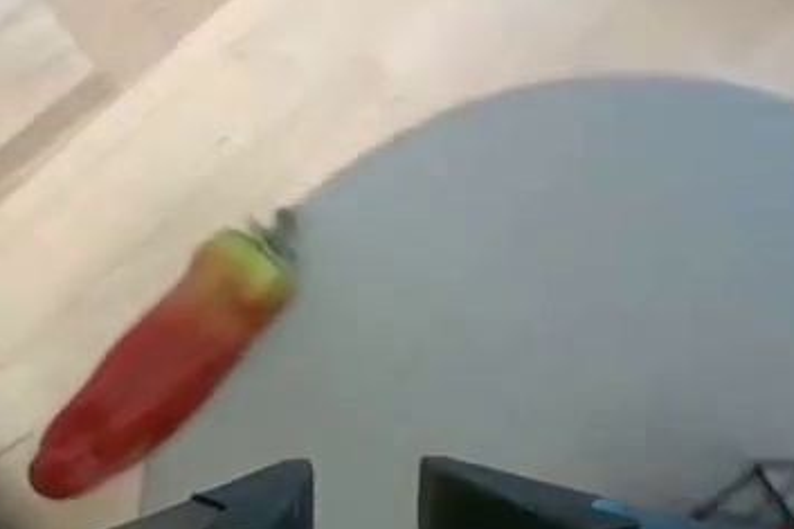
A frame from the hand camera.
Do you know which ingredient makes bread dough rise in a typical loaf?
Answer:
Yeast
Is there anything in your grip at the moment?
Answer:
No, I'm not holding anything.
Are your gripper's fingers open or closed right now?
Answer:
My gripper is open, with a gap between its two fingers.
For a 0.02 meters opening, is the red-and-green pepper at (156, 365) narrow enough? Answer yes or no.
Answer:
No.
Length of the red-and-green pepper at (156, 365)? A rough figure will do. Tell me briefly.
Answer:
End to end, the red-and-green pepper at (156, 365) spans about 0.14 meters.
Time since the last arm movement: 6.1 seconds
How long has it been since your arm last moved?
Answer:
6.1 seconds
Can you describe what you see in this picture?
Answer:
A mostly red pepper with a green top lies at the edge of a grey, rounded surface on light wood, with two dark gripper fingers at the bottom.
